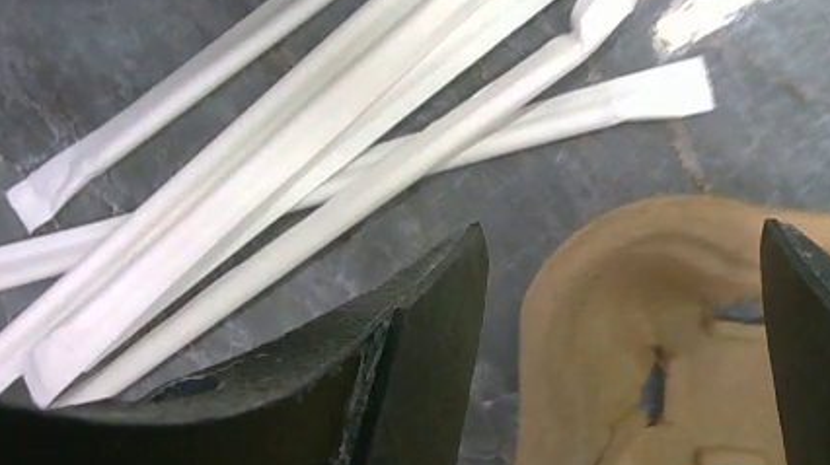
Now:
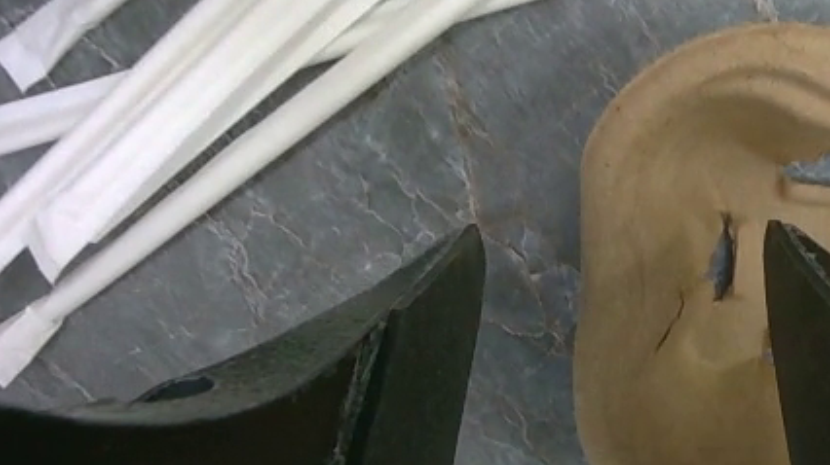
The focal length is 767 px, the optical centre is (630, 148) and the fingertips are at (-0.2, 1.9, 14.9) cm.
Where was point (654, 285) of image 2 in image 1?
[587, 417]
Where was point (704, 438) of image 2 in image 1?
out of view
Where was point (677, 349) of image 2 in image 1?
out of view
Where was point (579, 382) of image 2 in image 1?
out of view
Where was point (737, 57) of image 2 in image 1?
[665, 216]
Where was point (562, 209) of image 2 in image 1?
[512, 340]
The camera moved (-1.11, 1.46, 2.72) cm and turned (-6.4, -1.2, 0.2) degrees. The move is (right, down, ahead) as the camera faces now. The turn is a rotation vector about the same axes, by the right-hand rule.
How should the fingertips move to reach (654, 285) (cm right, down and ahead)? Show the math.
Same point in image 1: (587, 417)
Lens distortion: small
Without the rotation = (587, 417) rotated by (6.4, 1.2, -0.2) degrees = (605, 324)
Disparity in x = 605 − 654 = -49 px
Pixels from centre = 605 − 630 = -25 px
Depth = (focal length × move right − pixels from centre × move ahead) / disparity = (767 × (-1.11) − (-25) × 2.72) / (-49) = (-851.37 − (-68)) / (-49) = -783.37 / (-49) = 16.0 cm
Right of the camera = (x − centre x) × depth / focal length = (654 − 630) × 16.0 / 767 = 0.5 cm
Down from the camera = (y − centre y) × depth / focal length = (285 − 148) × 16.0 / 767 = 2.9 cm
From the fingertips = (right, down, depth) − fingertips = (0.5, 2.9, 16.0) − (-0.2, 1.9, 14.9) = (0.7, 1.0, 1.1) cm
If I closed now, would that point be between the fingertips? maybe
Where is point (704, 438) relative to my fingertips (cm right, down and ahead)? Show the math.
Same point in image 1: out of view, so can't triangulate
Depth ≈ 16.2 cm
Right of the camera = (x − centre x) × depth / focal length = (704 − 630) × 16.2 / 767 = 1.6 cm
Down from the camera = (y − centre y) × depth / focal length = (438 − 148) × 16.2 / 767 = 6.1 cm
From the fingertips = (right, down, depth) − fingertips = (1.6, 6.1, 16.2) − (-0.2, 1.9, 14.9) = (1.8, 4.2, 1.3) cm
If I closed now, would that point be between the fingertips? no
